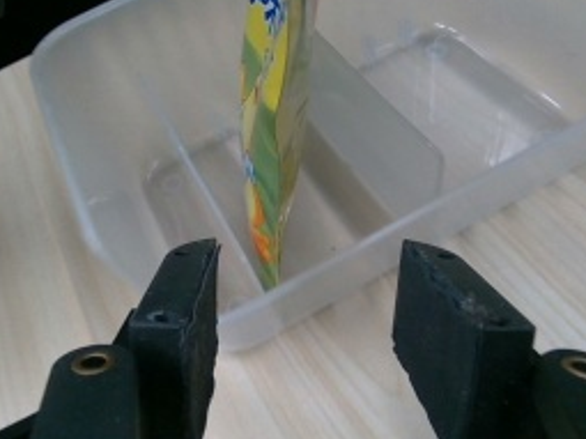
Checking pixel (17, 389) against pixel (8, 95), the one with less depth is pixel (17, 389).
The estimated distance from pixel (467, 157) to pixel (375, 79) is 7.6 centimeters.
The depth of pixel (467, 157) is 26.2 centimeters.
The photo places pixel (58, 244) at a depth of 26.6 centimeters.
